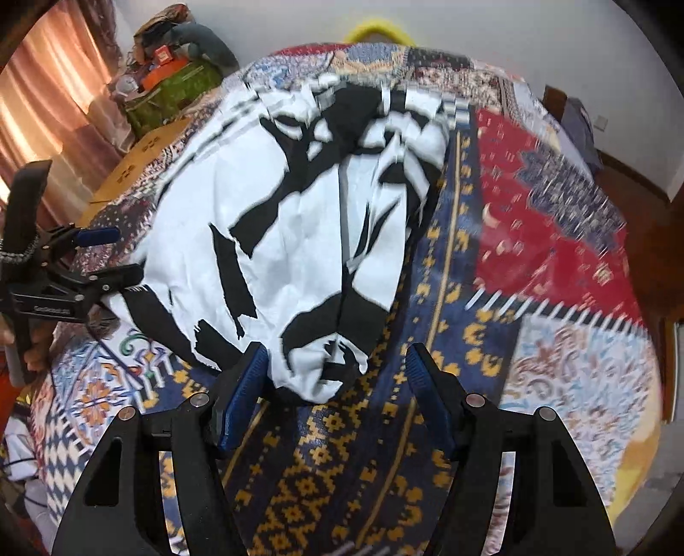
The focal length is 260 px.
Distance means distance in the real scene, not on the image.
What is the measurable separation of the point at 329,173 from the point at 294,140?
4.9 cm

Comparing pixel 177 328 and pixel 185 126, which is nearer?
pixel 177 328

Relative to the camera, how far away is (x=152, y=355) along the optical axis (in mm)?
133

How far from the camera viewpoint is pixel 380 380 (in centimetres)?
13.2

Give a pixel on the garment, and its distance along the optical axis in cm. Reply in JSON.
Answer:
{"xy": [290, 223], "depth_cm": 13.0}

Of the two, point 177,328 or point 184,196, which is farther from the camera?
point 184,196

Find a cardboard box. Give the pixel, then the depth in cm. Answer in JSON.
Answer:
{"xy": [137, 154], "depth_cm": 61.1}

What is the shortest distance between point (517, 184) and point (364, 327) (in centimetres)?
15.4

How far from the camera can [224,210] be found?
14.9cm

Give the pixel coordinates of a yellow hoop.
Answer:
(378, 28)

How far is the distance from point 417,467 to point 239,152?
228mm

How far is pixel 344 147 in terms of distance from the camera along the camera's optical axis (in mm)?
153

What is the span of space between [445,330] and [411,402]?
0.046 m

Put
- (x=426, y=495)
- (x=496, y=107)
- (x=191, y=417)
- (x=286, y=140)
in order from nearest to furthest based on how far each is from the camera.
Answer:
(x=191, y=417)
(x=426, y=495)
(x=286, y=140)
(x=496, y=107)

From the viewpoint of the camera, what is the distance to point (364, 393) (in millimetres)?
127

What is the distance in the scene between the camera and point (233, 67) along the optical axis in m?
1.157

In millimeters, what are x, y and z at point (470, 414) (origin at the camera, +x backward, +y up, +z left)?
(-66, -40, -41)

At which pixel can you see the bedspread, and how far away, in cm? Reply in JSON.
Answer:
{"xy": [555, 235], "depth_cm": 12.2}

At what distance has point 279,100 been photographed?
193 millimetres

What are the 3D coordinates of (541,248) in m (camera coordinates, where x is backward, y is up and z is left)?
(-0.123, 0.022, -0.125)

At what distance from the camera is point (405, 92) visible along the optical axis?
0.192m
